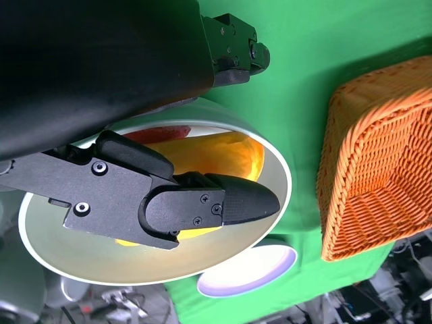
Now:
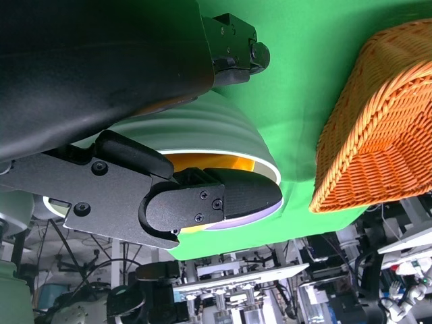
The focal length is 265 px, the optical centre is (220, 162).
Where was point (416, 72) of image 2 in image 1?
[373, 116]
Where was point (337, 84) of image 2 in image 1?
[317, 134]
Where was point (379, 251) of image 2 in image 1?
[423, 297]
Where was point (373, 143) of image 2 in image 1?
[370, 181]
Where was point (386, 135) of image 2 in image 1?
[380, 172]
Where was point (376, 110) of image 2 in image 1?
[350, 153]
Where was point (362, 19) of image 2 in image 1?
[321, 79]
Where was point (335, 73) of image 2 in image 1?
[312, 125]
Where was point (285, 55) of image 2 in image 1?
[262, 118]
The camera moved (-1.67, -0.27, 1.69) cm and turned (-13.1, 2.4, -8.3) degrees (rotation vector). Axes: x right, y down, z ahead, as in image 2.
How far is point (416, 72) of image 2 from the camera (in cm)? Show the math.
In image 1: (373, 116)
Lens distortion: small
With the camera's turn undone = (373, 116) rotated by (13.1, -2.4, 8.3) degrees = (376, 75)
Disparity in x = 376 - 416 = -40 px
Pixels from centre = 376 - 220 = 156 px
Depth = (focal length · move right - pixels from centre · move ahead) / disparity = (265 · (-1.67) - 156 · 1.69) / (-40) = (-442.55 - 263.64) / (-40) = -706.19 / (-40) = 17.7 cm
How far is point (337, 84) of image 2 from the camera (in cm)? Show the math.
In image 1: (317, 134)
Lens distortion: small
With the camera's turn undone = (317, 134) rotated by (13.1, -2.4, 8.3) degrees = (316, 86)
Disparity in x = 316 - 337 = -21 px
Pixels from centre = 316 - 220 = 96 px
Depth = (focal length · move right - pixels from centre · move ahead) / disparity = (265 · (-1.67) - 96 · 1.69) / (-21) = (-442.55 - 162.24) / (-21) = -604.79 / (-21) = 28.8 cm
